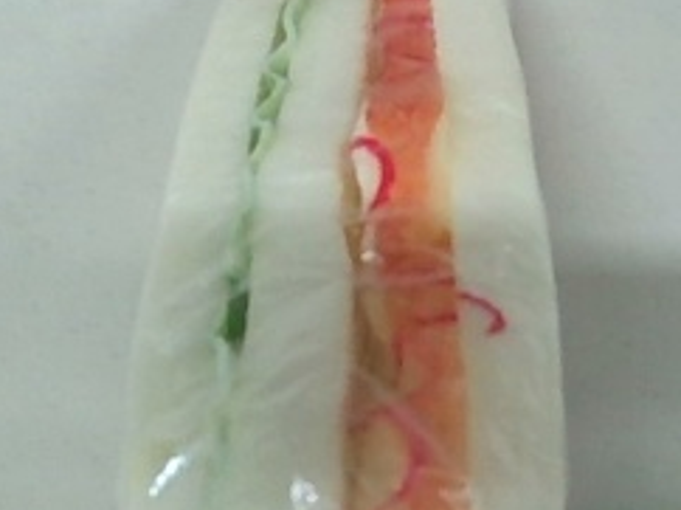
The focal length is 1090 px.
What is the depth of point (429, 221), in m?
0.126
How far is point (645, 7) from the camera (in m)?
0.212
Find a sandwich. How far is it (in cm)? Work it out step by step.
Location: (341, 424)
Opposite edges: (125, 424), (564, 424)
Size in the image = 564 - 125 = 439 px
True size ≈ 4.7 cm
Distance = focal length · true size / size in the image = 1090 · 4.7 / 439 = 11.7 cm
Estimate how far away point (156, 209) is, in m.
0.218
